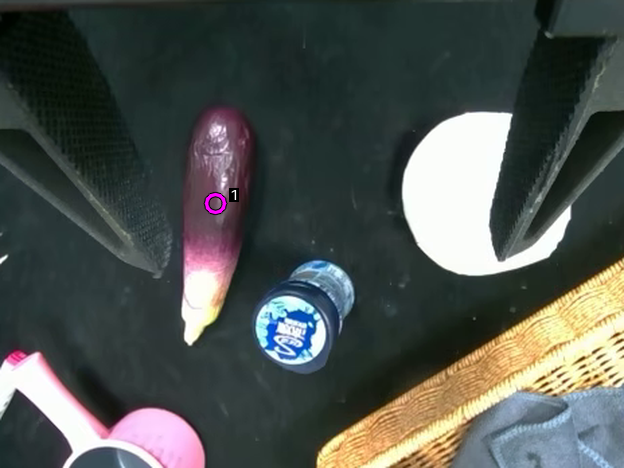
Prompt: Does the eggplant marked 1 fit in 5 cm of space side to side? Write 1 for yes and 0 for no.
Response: 1

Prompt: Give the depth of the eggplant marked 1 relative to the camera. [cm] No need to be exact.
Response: around 27 cm

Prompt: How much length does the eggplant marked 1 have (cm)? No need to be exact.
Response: around 16 cm

